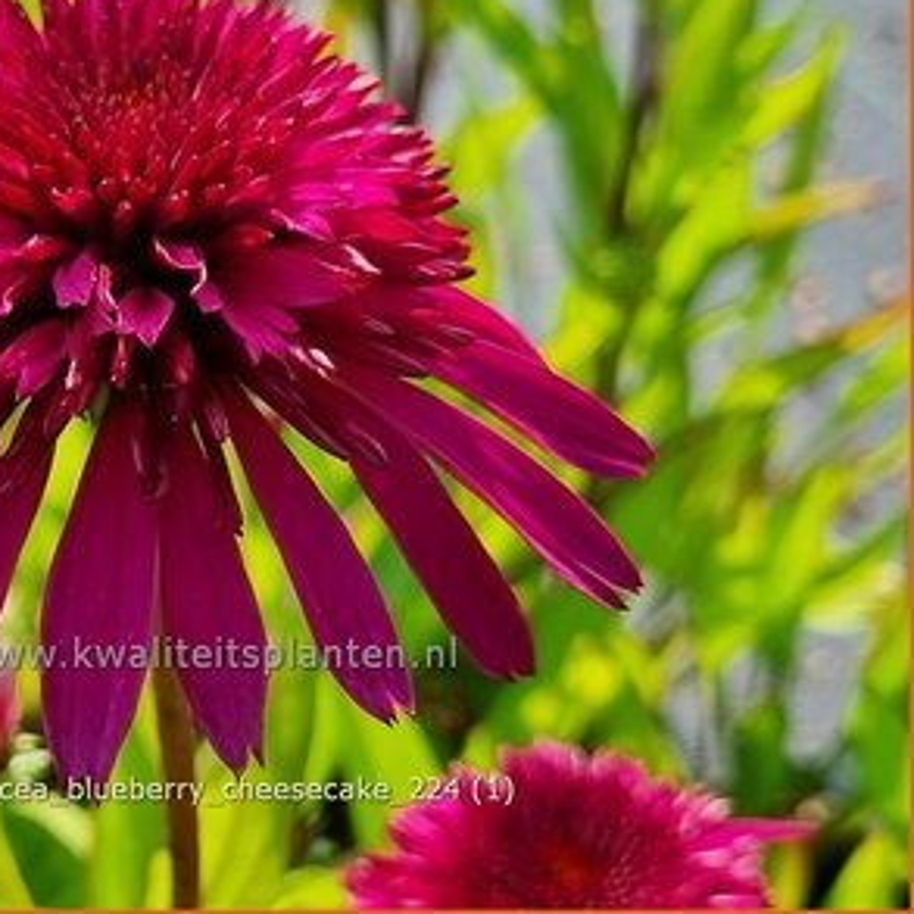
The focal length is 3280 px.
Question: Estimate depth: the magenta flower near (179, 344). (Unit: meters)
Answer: 0.283 m

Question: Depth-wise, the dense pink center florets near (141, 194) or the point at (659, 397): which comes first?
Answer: The dense pink center florets near (141, 194)

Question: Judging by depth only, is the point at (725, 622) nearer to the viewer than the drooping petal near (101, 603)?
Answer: No

